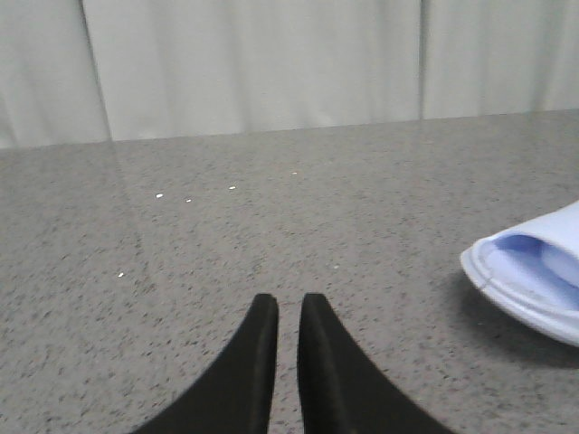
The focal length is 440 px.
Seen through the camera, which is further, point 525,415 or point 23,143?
point 23,143

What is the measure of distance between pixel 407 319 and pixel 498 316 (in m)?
0.055

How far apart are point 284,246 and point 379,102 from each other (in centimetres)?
36.6

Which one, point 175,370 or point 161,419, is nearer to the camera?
point 161,419

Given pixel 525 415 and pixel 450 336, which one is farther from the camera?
pixel 450 336

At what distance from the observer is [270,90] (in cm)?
62.7

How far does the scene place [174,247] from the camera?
14.09 inches

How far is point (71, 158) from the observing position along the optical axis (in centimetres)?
55.6

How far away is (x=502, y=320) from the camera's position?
0.881 feet

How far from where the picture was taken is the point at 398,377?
23.4cm

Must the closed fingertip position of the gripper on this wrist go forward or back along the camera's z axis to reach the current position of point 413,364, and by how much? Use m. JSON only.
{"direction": "forward", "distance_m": 0.125}

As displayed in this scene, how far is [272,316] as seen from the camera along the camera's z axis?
98 mm

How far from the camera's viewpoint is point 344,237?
36.1 centimetres

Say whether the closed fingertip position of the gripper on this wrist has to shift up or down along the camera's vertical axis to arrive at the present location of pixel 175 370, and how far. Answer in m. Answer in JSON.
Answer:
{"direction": "down", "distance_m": 0.060}

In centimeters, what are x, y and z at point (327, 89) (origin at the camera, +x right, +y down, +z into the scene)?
(5.3, -15.3, 62.5)

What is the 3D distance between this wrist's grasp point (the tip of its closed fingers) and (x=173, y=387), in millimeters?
148

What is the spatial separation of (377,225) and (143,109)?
37.3 cm

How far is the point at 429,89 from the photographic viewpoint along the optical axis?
2.094ft

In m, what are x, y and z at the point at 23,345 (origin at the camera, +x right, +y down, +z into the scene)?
(-0.157, 0.087, 0.266)

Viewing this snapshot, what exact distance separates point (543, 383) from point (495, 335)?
35mm

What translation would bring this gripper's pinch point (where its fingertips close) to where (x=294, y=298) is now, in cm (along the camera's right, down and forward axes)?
(0.3, 3.3, 17.8)

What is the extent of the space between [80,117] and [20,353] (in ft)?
1.321

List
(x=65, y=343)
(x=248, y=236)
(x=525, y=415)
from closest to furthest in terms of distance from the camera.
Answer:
1. (x=525, y=415)
2. (x=65, y=343)
3. (x=248, y=236)

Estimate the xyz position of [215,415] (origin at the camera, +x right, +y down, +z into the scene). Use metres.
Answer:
(-0.011, 0.031, 0.064)

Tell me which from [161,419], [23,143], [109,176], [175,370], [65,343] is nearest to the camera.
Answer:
[161,419]

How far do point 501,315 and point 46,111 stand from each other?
56.9cm

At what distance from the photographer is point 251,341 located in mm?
87
